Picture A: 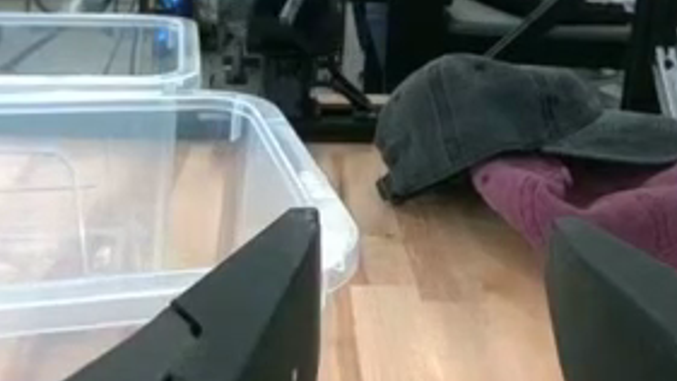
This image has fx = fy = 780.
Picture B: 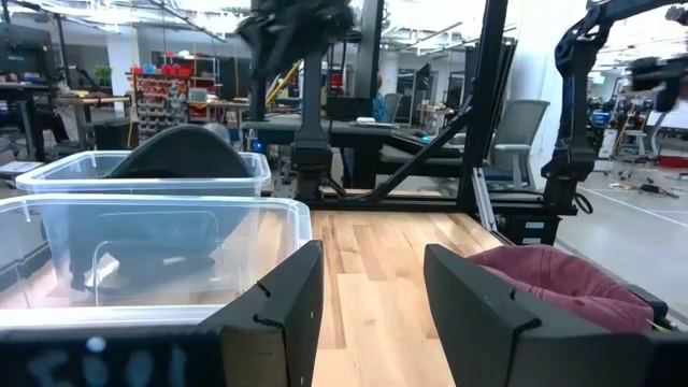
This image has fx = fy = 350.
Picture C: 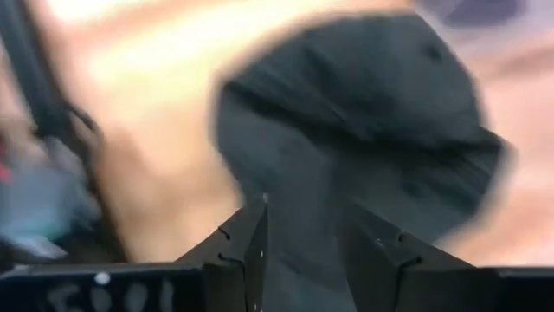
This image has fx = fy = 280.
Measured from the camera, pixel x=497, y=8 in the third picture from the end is 0.921 m away.
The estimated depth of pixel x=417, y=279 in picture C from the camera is 0.055 m.
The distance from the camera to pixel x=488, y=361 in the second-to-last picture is 0.069 m.
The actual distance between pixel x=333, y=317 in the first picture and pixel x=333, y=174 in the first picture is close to 0.191 m.
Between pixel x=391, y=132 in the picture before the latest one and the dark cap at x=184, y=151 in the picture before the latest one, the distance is 0.652 m.
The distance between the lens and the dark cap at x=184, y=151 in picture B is 0.429 m.
